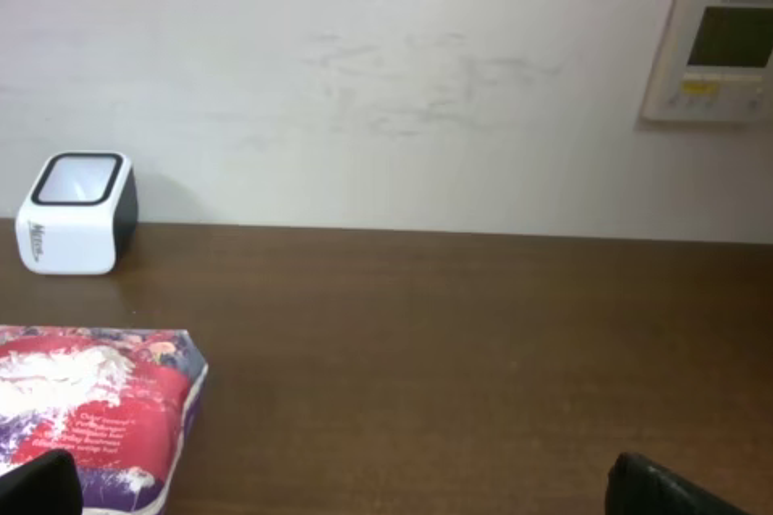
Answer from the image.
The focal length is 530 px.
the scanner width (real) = 11 cm
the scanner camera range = 49 cm
